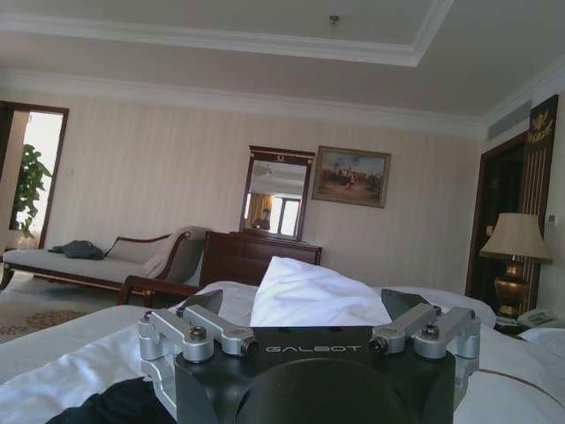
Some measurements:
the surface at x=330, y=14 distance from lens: 2.534 m
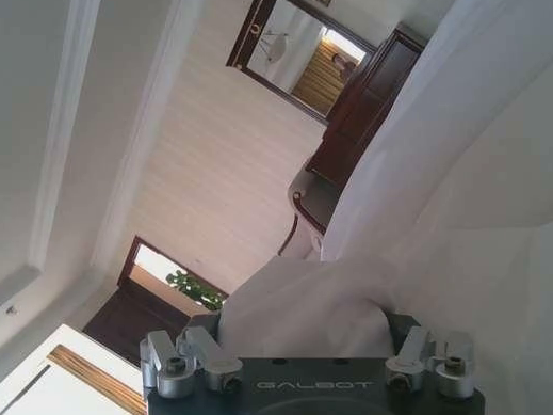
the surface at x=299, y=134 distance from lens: 3.583 m
